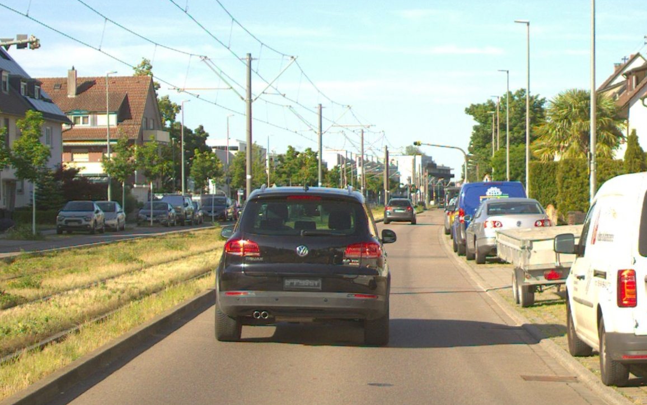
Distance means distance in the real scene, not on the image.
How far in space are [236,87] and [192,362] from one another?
58.8 meters

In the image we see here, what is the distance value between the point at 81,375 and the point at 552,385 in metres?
4.18

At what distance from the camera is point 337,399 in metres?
15.2

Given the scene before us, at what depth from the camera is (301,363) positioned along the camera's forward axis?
18298 mm

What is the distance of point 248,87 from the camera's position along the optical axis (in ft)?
251

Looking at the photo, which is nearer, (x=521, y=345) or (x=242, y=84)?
(x=521, y=345)

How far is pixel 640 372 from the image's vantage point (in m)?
15.8

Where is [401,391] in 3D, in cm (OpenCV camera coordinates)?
(64, 156, 1586)

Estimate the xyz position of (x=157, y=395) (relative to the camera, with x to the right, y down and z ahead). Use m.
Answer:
(-1.32, 1.52, 15.27)

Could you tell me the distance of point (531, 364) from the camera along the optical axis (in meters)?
18.7

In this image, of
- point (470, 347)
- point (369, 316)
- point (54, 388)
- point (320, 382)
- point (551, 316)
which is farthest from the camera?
point (551, 316)

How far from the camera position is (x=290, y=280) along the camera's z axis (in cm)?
1911

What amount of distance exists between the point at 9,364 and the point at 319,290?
3.30 meters

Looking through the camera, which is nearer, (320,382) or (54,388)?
(54,388)

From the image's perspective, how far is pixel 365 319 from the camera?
1929 cm

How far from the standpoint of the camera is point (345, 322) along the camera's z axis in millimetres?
19233

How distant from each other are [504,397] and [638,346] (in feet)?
3.84

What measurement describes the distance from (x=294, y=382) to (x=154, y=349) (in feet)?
9.94

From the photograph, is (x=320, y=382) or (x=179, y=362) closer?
(x=320, y=382)

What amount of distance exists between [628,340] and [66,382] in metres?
4.48

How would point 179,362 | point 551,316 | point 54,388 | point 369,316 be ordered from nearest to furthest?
point 54,388 < point 179,362 < point 369,316 < point 551,316

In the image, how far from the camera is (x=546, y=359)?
63.5ft

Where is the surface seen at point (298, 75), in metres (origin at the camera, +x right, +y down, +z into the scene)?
(-1.01, -4.99, 76.47)
